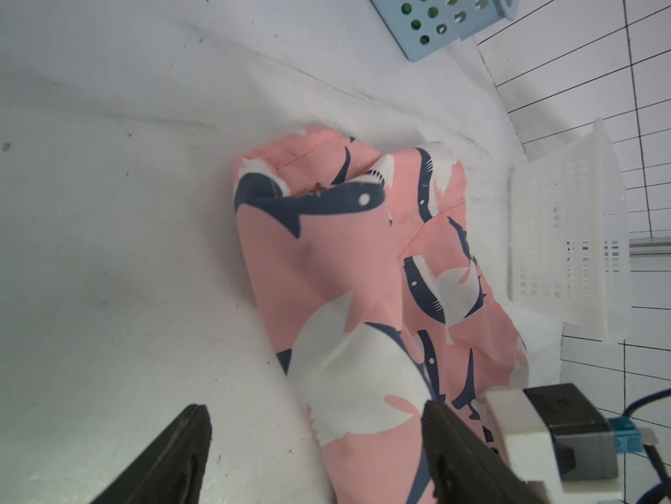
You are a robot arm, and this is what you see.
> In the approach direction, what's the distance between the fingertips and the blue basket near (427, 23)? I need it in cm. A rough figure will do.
About 23 cm along the axis.
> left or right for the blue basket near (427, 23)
Pretty sure it's right.
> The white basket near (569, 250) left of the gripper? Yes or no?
No
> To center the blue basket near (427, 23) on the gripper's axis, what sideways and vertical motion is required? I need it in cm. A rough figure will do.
Move the gripper 11 cm right and 14 cm up.
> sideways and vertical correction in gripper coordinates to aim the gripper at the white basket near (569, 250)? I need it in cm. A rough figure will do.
Shift 35 cm right and 7 cm down.
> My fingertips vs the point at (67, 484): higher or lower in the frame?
The fingertips are higher in the frame.
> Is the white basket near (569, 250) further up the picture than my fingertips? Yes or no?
Yes.
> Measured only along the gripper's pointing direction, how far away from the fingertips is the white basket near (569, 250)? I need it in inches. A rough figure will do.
10 in.
